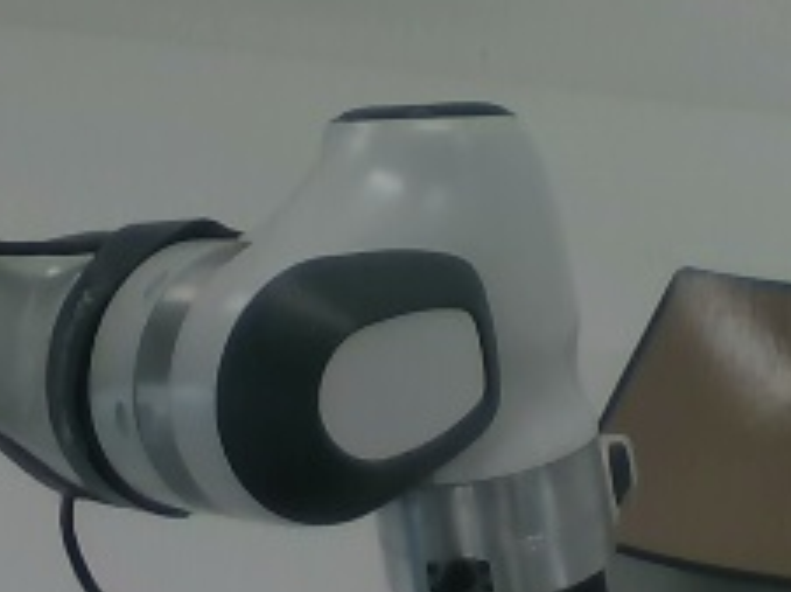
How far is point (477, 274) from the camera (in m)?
0.733
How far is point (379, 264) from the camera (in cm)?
70.1
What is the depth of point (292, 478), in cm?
67.5
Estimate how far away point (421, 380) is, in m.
0.695
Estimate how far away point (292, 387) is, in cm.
66.9
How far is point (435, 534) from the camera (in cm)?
75.4
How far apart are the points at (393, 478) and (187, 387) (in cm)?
7.5
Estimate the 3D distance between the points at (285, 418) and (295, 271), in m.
0.048
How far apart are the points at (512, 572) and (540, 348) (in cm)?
8.0
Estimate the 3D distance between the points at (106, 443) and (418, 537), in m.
0.119
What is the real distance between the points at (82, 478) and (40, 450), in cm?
1.8
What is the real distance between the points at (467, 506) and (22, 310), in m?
0.170
